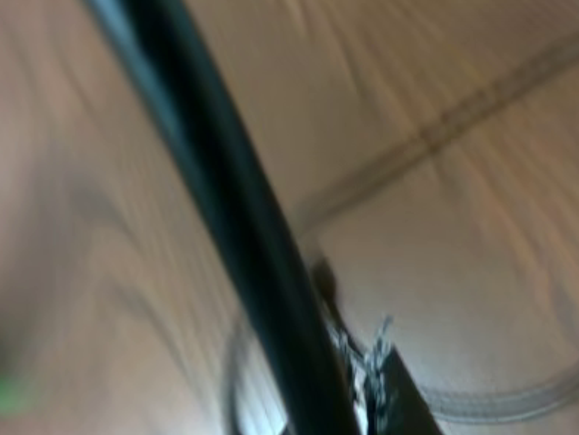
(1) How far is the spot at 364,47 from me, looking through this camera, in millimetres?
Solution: 302 millimetres
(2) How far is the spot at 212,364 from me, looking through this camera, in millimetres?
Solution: 281 millimetres
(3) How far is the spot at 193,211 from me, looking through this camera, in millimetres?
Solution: 330 millimetres
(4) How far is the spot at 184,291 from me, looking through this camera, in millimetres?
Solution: 311 millimetres
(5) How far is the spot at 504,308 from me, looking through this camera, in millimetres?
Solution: 208 millimetres
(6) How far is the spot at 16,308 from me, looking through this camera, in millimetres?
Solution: 391 millimetres
